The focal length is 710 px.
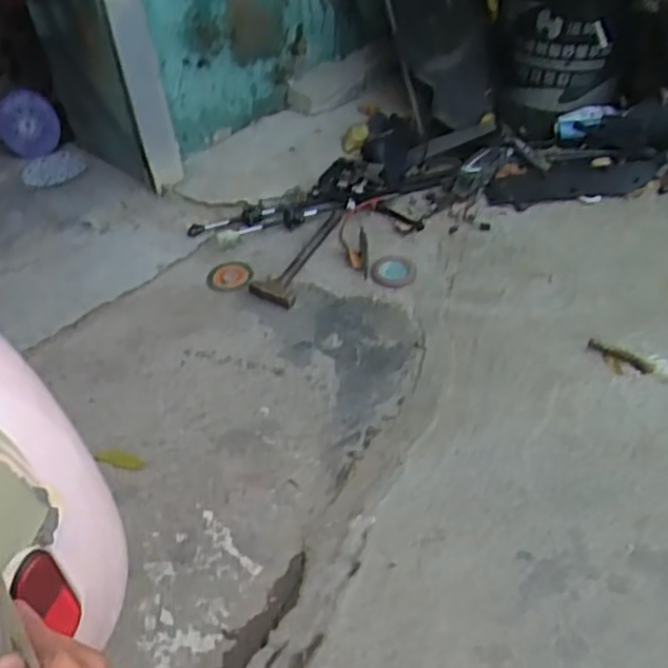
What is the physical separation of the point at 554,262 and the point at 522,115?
53.0 centimetres

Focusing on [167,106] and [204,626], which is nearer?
[204,626]

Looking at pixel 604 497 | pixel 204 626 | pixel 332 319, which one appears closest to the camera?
pixel 204 626

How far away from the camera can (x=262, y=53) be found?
5.412ft

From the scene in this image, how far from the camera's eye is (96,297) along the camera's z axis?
4.486 ft

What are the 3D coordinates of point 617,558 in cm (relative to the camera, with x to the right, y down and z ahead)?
(37.1, 29.4, 92.4)

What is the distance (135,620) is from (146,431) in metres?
0.314

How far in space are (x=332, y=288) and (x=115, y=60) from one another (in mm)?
602

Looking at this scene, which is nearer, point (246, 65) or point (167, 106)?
point (167, 106)

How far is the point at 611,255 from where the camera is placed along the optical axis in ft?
4.588

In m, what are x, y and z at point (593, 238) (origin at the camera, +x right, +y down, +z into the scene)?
(0.531, -0.195, 1.446)

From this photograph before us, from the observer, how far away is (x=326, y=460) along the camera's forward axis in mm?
1092

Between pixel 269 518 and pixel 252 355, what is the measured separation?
13.13 inches

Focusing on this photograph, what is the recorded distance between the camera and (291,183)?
1.614 m

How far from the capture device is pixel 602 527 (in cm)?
95.4

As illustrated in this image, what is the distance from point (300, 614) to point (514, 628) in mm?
266

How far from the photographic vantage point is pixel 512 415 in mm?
1132

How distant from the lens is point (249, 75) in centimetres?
165.0

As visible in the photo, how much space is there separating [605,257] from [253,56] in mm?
905

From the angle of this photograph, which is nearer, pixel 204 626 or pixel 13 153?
pixel 204 626

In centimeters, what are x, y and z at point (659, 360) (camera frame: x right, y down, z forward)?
(54.2, 4.5, 118.0)

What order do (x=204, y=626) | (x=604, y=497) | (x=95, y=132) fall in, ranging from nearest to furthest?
(x=204, y=626) → (x=604, y=497) → (x=95, y=132)

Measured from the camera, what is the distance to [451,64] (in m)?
1.701
